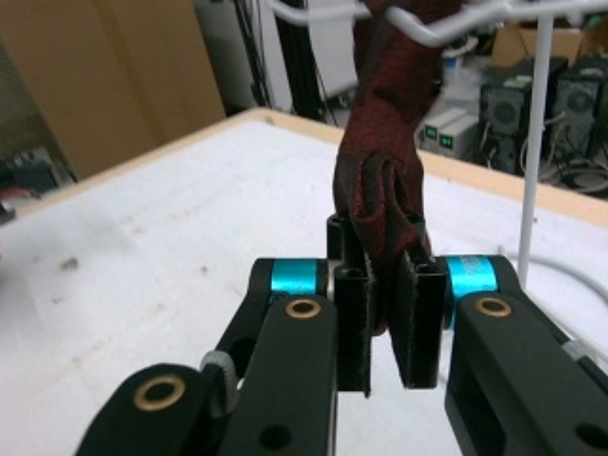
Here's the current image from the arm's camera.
Operator: depth of point (399, 202)
Robot: 0.099m.
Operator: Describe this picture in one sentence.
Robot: A black robotic gripper with blue bands holds a dark red and black piece of fabric above a white tabletop with wooden edging, with a white wire rack in front and electronic equipment in the background.
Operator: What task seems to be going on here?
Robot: The gripper seems to be handling a piece of dark red cloth at a white wire rack, perhaps hanging it up or taking it down.
Operator: Less than 0.04m between the lens and the dark red strap seen at (382, 179)?
Robot: No.
